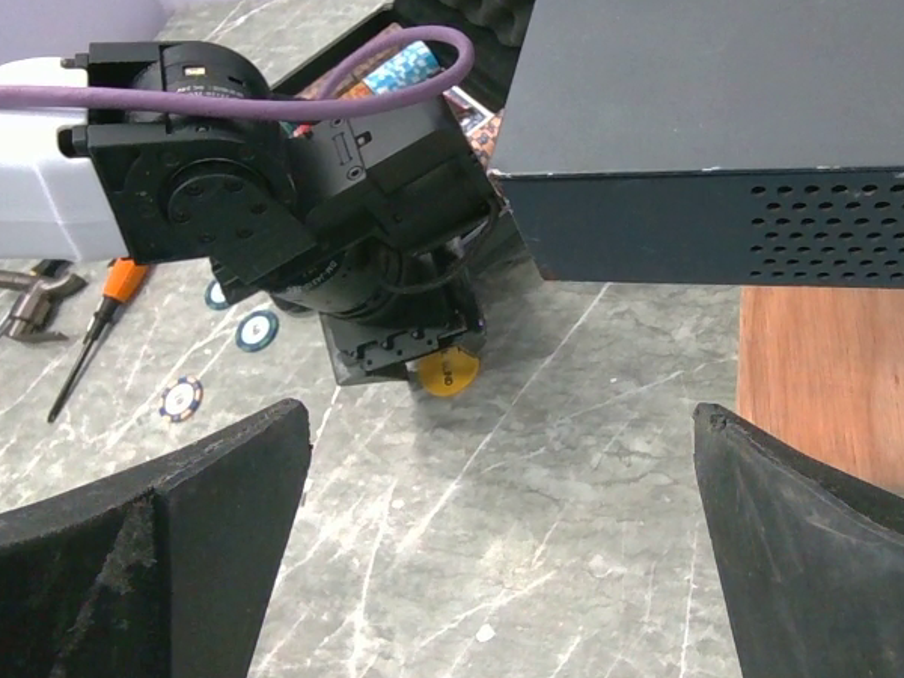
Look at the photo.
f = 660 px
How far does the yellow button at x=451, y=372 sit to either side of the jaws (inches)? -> 1.9 in left.
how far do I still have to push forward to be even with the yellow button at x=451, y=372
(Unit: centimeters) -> 20.5 cm.
